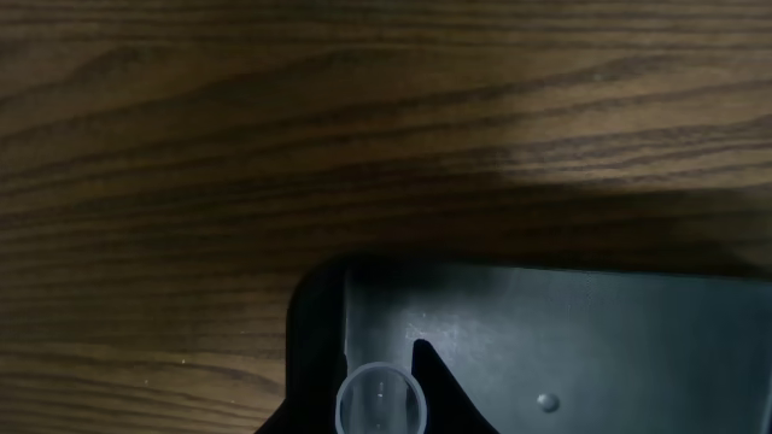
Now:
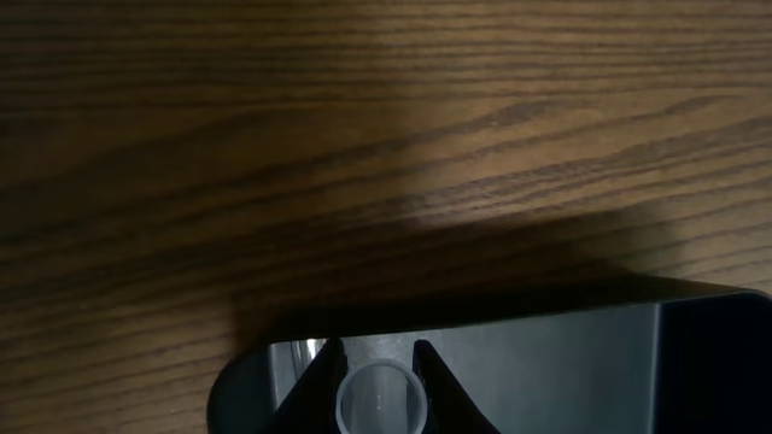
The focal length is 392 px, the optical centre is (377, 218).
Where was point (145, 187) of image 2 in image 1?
[241, 116]
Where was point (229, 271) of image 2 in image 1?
[307, 205]
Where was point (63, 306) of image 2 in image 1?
[162, 219]
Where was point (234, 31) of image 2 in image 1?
out of view
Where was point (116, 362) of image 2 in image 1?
[199, 277]
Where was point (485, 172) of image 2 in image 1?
[581, 131]
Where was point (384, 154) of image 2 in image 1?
[472, 102]
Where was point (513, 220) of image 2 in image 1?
[607, 185]
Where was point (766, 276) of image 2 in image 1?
out of view
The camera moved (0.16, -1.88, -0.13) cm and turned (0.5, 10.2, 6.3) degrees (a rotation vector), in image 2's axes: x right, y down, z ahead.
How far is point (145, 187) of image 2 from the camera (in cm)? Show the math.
In image 1: (241, 116)
Lens distortion: small
With the camera's turn undone = (241, 116) rotated by (-0.5, -10.2, -6.3) degrees = (146, 132)
Parallax in y = 132 − 187 = -55 px
Pixels from centre = 132 − 218 = -86 px
Depth = (focal length × move down − pixels from centre × move ahead) ÷ parallax = (392 × (-1.88) − (-86) × (-0.13)) ÷ (-55) = (-736.96 − 11.18) ÷ (-55) = -748.14 ÷ (-55) = 13.6 cm
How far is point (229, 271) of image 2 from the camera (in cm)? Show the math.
In image 1: (307, 205)
Lens distortion: small
With the camera's turn undone = (307, 205) rotated by (-0.5, -10.2, -6.3) degrees = (231, 220)
Parallax in y = 220 − 271 = -51 px
Pixels from centre = 220 − 218 = 2 px
Depth = (focal length × move down − pixels from centre × move ahead) ÷ parallax = (392 × (-1.88) − 2 × (-0.13)) ÷ (-51) = (-736.96 − (-0.26)) ÷ (-51) = -736.7 ÷ (-51) = 14.4 cm
